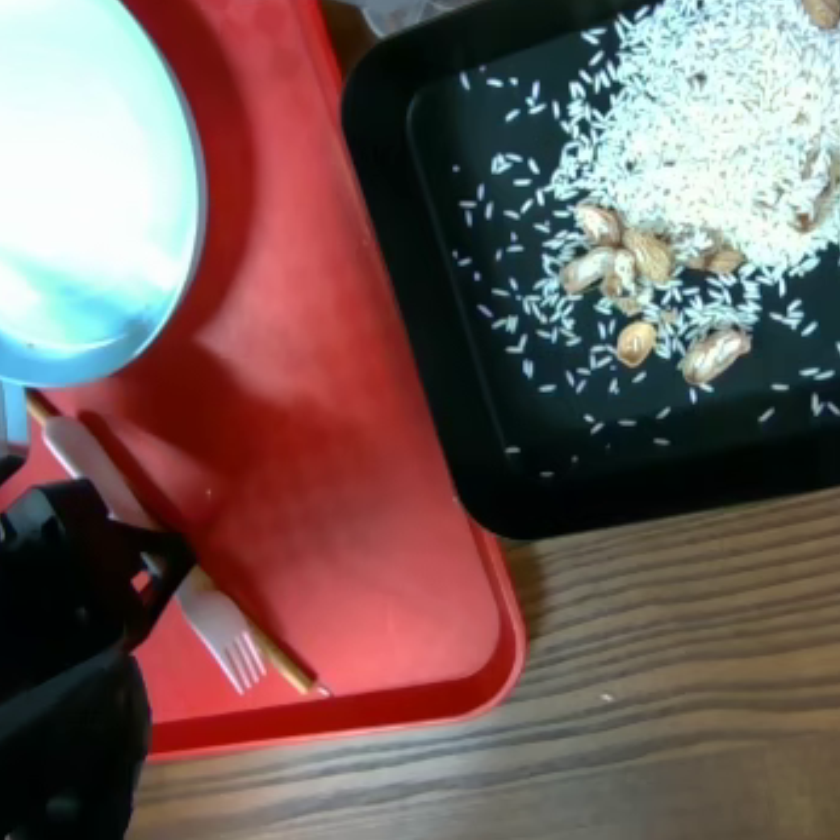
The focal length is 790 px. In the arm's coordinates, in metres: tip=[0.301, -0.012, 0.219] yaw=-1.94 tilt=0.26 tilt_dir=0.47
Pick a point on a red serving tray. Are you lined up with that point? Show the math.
Red serving tray: pixel (265, 429)
Spot straight below the gripper: (637, 349)
Gap right in the picture ~ -0.167 m
Gap up in the picture ~ -0.045 m
Picture right, in the arm's axes = (cos(yaw), sin(yaw)) = (cos(-1.94), sin(-1.94)) = (-0.361, -0.933)
Picture up, in the arm's axes = (-sin(yaw), cos(yaw)) = (0.933, -0.361)
Move = gap right * picture right + gap up * picture up = -0.167 * (-0.361, -0.933) + (-0.045) * (0.933, -0.361) = (0.018, 0.172) m
Target = tip + move = (0.301, -0.012) + (0.018, 0.172) = (0.319, 0.160) m
Distance to move = sqrt(0.018**2 + 0.172**2) = 0.173 m
Lined up (within 0.02 m)? 0.173 >= 0.02, so no
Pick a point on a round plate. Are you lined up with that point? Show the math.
Round plate: pixel (10, 136)
Spot straight below the gripper: (637, 349)
Gap right in the picture ~ -0.277 m
Gap up in the picture ~ 0.083 m
Picture right, in the arm's axes = (cos(yaw), sin(yaw)) = (cos(-1.94), sin(-1.94)) = (-0.361, -0.933)
Picture up, in the arm's axes = (-sin(yaw), cos(yaw)) = (0.933, -0.361)
Move = gap right * picture right + gap up * picture up = -0.277 * (-0.361, -0.933) + 0.083 * (0.933, -0.361) = (0.177, 0.228) m
Target = tip + move = (0.301, -0.012) + (0.177, 0.228) = (0.478, 0.216) m
Distance to move = sqrt(0.177**2 + 0.228**2) = 0.289 m
Lined up (within 0.02 m)? 0.289 >= 0.02, so no
